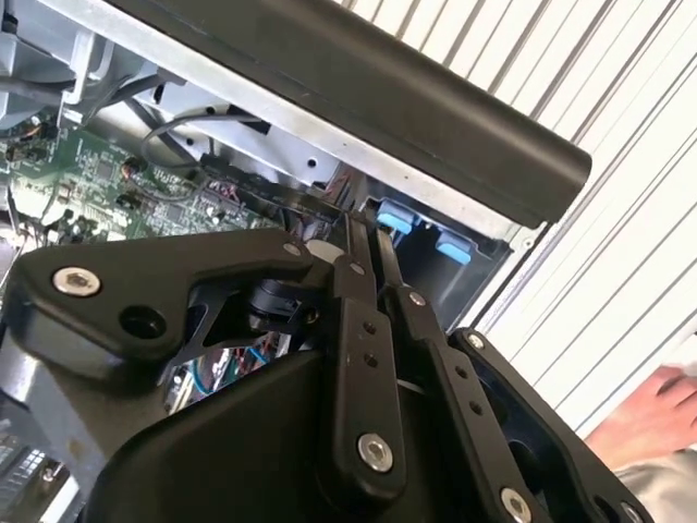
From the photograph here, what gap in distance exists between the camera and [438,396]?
88 millimetres

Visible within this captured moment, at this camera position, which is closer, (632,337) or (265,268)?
(265,268)

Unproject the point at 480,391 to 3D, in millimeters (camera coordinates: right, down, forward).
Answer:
(29, 28, 92)

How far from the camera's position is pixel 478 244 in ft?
0.668

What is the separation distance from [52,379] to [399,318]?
80mm

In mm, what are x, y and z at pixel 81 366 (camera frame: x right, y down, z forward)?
(-41, 16, 65)

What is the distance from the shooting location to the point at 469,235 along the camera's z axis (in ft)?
0.657

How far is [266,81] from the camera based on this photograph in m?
0.161

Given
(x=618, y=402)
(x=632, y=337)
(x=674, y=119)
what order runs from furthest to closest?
1. (x=618, y=402)
2. (x=632, y=337)
3. (x=674, y=119)

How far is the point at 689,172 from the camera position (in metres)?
0.327

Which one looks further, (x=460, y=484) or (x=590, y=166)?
(x=590, y=166)

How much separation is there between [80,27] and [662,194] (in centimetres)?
39.3

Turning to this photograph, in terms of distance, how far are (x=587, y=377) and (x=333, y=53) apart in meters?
0.404

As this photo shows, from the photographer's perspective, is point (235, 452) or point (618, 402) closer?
point (235, 452)

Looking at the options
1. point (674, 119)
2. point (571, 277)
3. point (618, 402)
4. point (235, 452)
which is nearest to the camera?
point (235, 452)

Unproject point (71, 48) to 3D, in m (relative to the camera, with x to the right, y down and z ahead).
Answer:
(-0.141, -0.108, 0.218)

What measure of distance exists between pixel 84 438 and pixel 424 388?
0.064 meters

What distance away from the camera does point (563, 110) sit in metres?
0.315

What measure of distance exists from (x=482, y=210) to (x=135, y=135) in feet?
0.910

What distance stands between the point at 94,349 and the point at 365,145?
0.426ft

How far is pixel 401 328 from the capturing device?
4.52 inches

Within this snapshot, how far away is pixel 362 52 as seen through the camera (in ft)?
0.516

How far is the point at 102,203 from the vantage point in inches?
13.44
